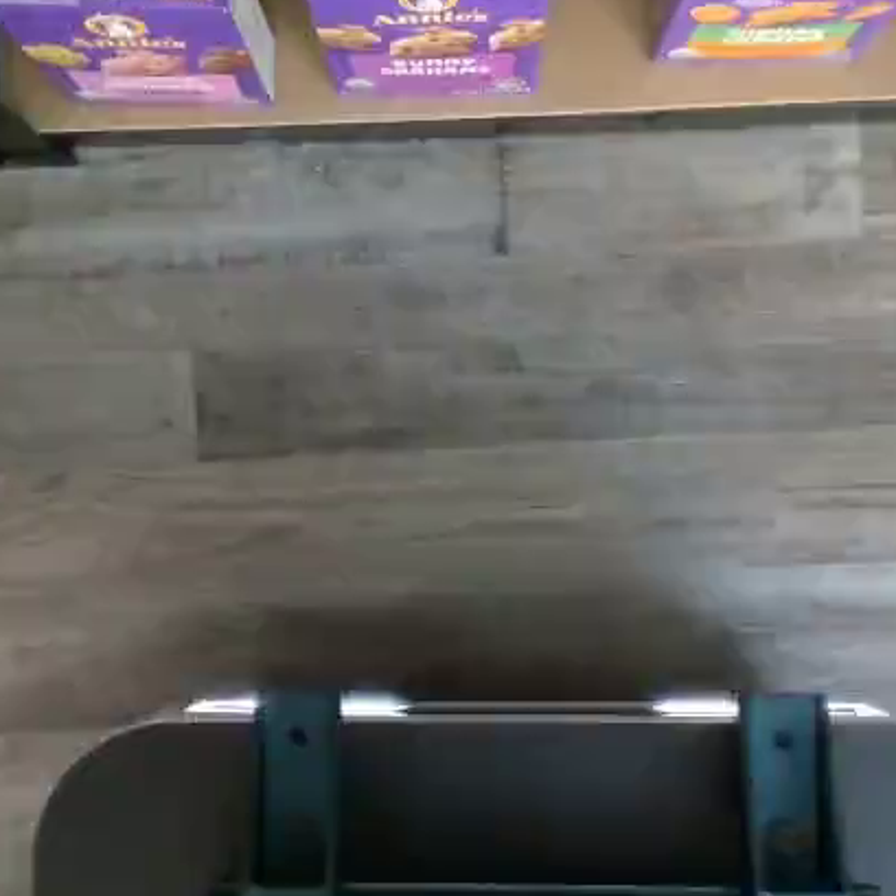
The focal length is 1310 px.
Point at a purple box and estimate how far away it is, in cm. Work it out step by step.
Location: (185, 38)
Endpoints: (14, 38), (272, 38)
Apparent span = 272 − 14 = 258 px
Physical span ≈ 16.5 cm
Depth = focal length × physical span ÷ apparent span = 1310 × 16.5 ÷ 258 = 83.8 cm
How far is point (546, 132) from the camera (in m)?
0.991
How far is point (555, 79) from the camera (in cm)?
92.1
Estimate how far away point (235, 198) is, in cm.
99.6
